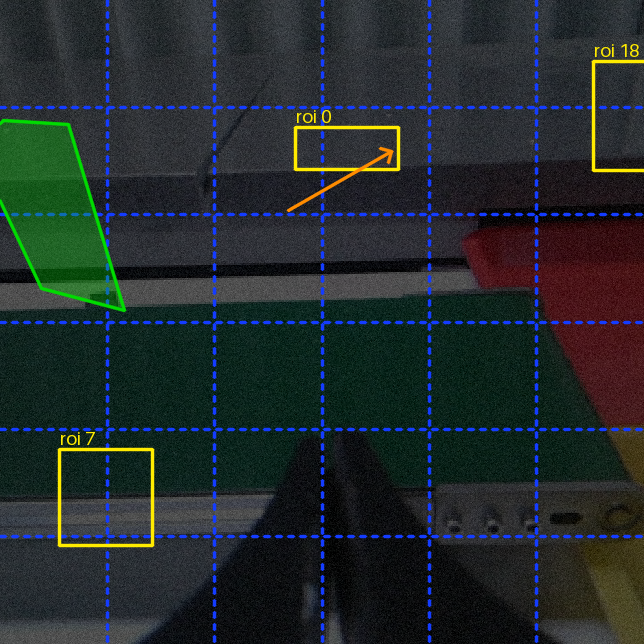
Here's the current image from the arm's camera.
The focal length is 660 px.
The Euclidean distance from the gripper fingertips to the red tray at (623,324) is 0.415 m.
